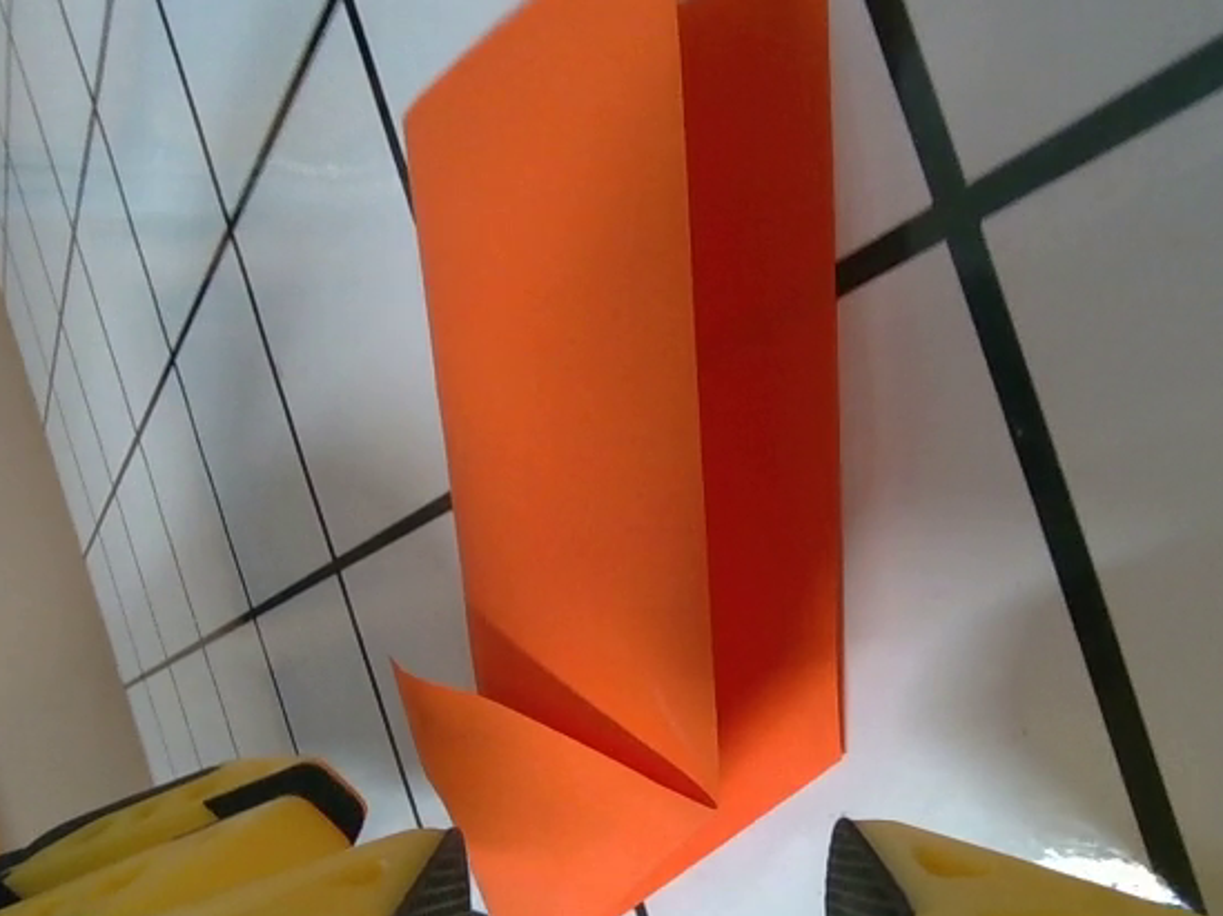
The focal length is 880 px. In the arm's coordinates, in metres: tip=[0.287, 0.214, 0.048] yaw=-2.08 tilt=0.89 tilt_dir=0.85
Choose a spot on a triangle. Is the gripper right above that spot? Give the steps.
Triangle: at (586, 803)
Going straight down, the gripper lands at: (862, 751)
Error right in the image ≈ -0.038 m
Error up in the image ≈ -0.019 m
Image right, in the arm's axes = (cos(yaw), sin(yaw)) = (cos(-2.08), sin(-2.08)) = (-0.487, -0.873)
Image up, in the arm's axes = (-sin(yaw), cos(yaw)) = (0.873, -0.487)
Move = error right × image right + error up × image up = -0.038 × (-0.487, -0.873) + (-0.019) × (0.873, -0.487) = (0.002, 0.042) m
New position = tip + move = (0.287, 0.214) + (0.002, 0.042) = (0.289, 0.256) m
Distance to move = √(0.002² + 0.042²) = 0.042 m
Lined up (within 0.02 m)? 0.042 ≥ 0.02, so no
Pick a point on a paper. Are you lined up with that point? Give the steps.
Paper: at (586, 444)
Going straight down, the gripper lands at: (862, 751)
Error right in the image ≈ -0.039 m
Error up in the image ≈ 0.037 m
Image right, in the arm's axes = (cos(yaw), sin(yaw)) = (cos(-2.08), sin(-2.08)) = (-0.487, -0.873)
Image up, in the arm's axes = (-sin(yaw), cos(yaw)) = (0.873, -0.487)
Move = error right × image right + error up × image up = -0.039 × (-0.487, -0.873) + 0.037 × (0.873, -0.487) = (0.051, 0.016) m
New position = tip + move = (0.287, 0.214) + (0.051, 0.016) = (0.338, 0.230) m
Distance to move = √(0.051² + 0.016²) = 0.053 m
Lined up (within 0.02 m)? 0.053 ≥ 0.02, so no
